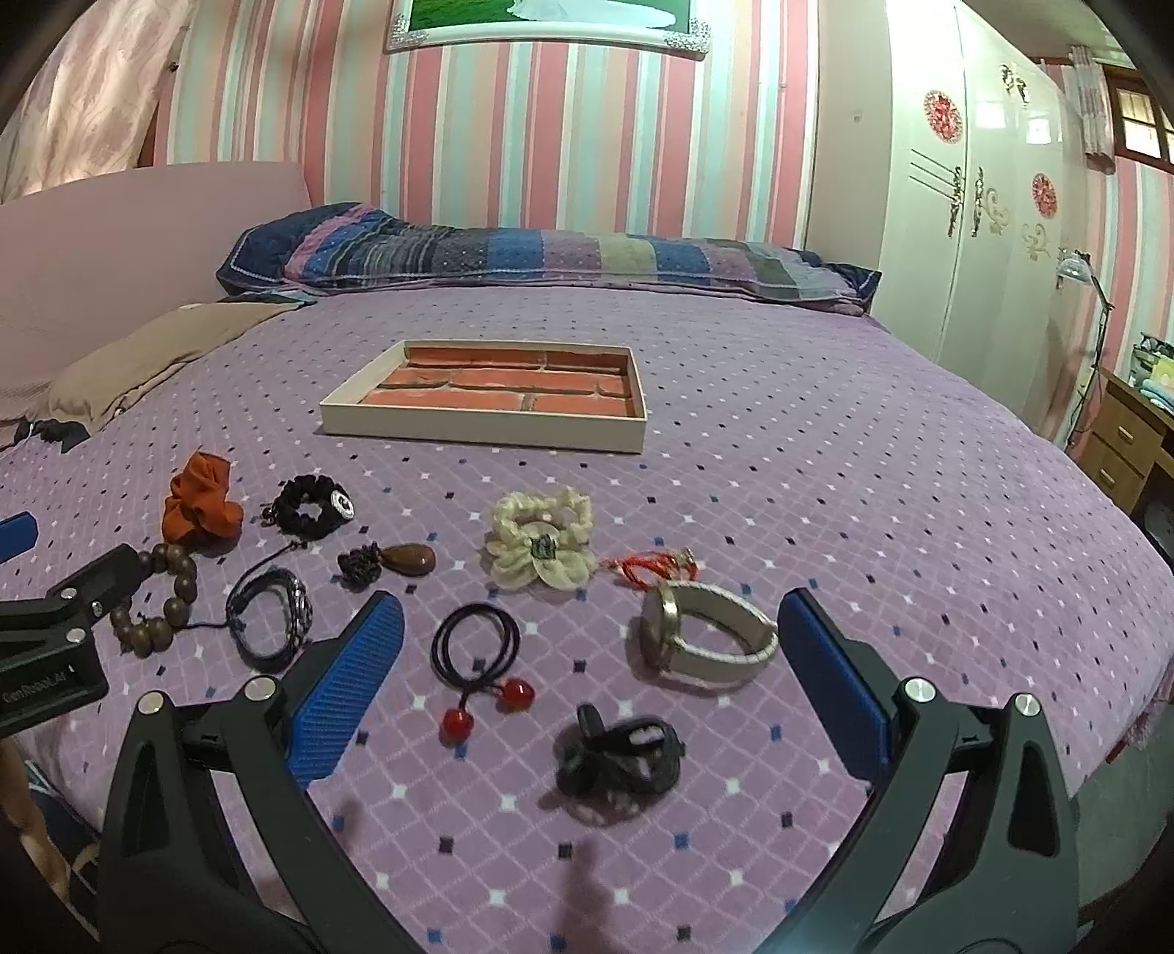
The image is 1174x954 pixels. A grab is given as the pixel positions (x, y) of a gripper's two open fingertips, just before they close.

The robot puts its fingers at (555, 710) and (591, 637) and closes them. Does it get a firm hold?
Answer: No

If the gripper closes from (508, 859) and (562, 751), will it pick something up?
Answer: No

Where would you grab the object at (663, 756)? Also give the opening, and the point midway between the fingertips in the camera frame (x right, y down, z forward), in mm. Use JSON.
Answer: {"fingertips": [[606, 798], [644, 715]], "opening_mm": 47, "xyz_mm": [19, 133, 178]}

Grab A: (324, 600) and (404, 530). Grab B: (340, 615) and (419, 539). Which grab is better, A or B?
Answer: A

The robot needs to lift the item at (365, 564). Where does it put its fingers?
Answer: [[343, 543], [383, 595]]

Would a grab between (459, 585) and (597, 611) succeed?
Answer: No

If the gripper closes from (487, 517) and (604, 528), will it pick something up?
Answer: Yes

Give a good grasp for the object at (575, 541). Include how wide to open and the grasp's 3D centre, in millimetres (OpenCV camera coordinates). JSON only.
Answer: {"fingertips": [[484, 534], [605, 553]], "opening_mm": 83, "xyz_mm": [-28, 51, 297]}

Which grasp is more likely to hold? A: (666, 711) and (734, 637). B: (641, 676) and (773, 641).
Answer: A

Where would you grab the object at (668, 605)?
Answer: [[630, 605], [764, 685]]

